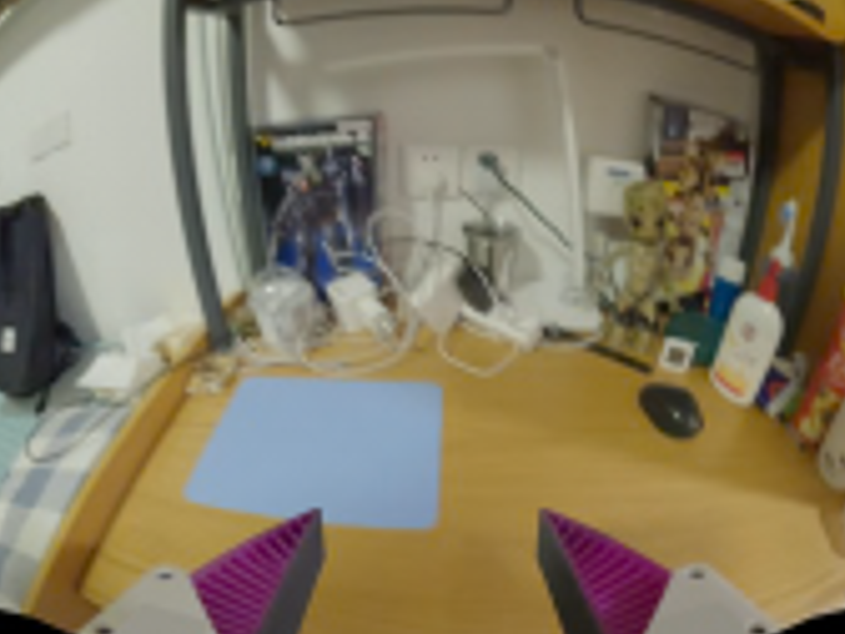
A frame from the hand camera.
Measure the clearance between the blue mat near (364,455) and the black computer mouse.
~24 centimeters.
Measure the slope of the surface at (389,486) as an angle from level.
~1 degree.
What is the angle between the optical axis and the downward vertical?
~59 degrees.
